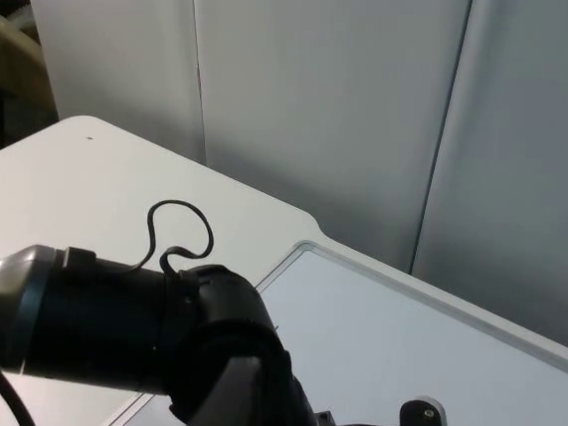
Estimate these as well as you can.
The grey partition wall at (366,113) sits 77.8 cm from the camera.
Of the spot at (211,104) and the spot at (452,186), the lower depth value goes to the spot at (452,186).
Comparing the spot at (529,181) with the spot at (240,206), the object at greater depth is the spot at (240,206).
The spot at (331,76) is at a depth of 78.3 cm.
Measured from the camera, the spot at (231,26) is 84.6 cm away.
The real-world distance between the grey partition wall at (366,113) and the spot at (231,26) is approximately 23.0 cm.
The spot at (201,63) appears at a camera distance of 91.6 cm.
